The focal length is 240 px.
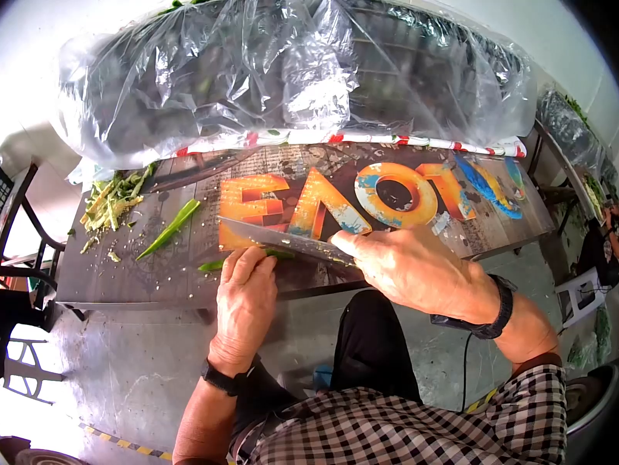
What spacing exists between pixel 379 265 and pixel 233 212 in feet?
0.804

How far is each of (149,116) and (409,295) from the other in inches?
21.82

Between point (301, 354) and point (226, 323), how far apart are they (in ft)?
2.559

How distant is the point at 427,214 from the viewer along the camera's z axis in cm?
36.5

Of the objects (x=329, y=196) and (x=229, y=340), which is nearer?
(x=229, y=340)

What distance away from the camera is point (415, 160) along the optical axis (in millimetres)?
428

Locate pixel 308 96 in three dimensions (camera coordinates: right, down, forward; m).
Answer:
(0.002, -0.227, 0.352)

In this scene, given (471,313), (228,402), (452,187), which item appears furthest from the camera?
(452,187)

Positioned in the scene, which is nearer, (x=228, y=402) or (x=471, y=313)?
(x=471, y=313)

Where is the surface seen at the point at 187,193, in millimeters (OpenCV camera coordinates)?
(-209, -69, 370)

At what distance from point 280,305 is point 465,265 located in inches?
31.80

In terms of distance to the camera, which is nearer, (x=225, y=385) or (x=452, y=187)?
(x=225, y=385)

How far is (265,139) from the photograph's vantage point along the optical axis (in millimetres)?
404

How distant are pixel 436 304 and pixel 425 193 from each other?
0.266 m

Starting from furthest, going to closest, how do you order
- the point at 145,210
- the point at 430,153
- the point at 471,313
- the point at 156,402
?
the point at 156,402, the point at 430,153, the point at 145,210, the point at 471,313

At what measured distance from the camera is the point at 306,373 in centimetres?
85.9

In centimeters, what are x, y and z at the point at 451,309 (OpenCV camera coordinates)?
(12.6, 6.5, 17.3)

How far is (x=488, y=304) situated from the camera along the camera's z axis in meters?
0.161

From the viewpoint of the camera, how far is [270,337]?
0.897 meters

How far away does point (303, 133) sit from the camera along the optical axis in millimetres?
407

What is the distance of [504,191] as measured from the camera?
0.417m

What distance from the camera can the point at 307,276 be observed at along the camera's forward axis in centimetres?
30.7

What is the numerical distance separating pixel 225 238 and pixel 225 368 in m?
0.180
